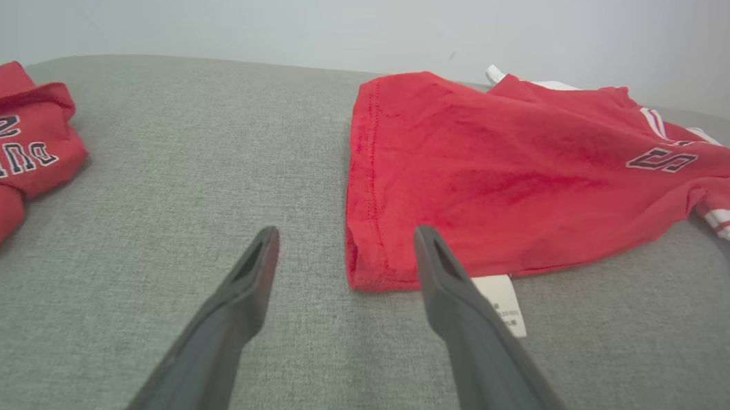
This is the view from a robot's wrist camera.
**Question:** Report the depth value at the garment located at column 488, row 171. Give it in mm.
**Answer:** 221 millimetres, roughly.

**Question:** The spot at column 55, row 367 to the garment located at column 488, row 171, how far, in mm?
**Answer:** Somewhere around 252 millimetres.

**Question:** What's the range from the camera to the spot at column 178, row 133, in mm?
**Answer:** 249 millimetres.

